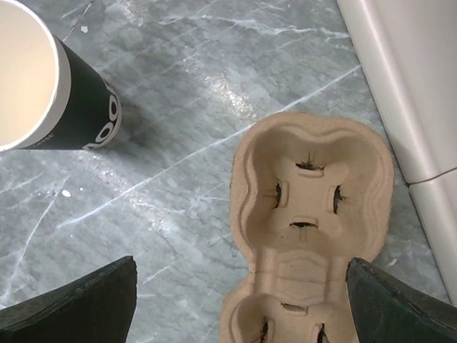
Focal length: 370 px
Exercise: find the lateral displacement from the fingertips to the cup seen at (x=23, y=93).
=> 5.2 in to the left
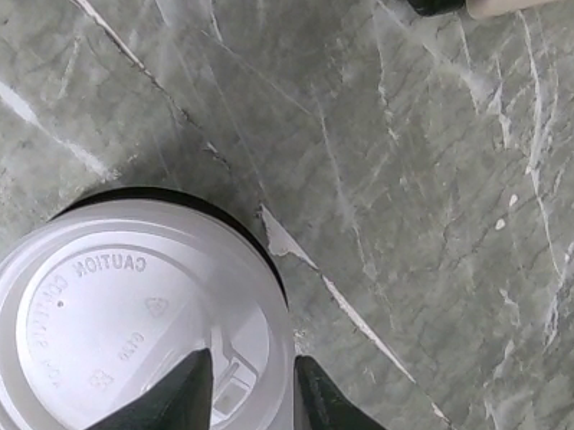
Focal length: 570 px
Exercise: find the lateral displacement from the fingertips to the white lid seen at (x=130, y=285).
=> 1.3 in to the left
